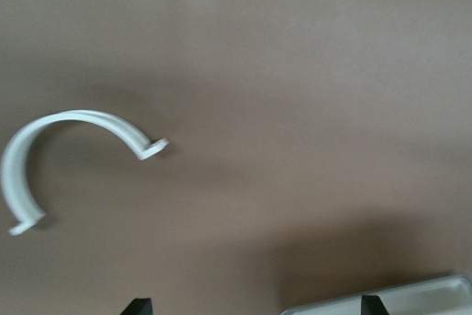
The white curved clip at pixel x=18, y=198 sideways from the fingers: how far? left by 0.280 meters
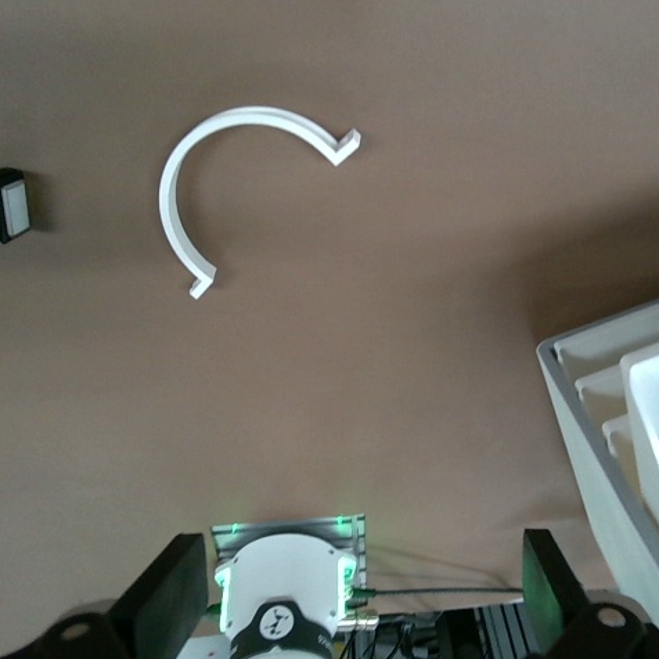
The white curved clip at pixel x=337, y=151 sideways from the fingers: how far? left by 0.040 meters
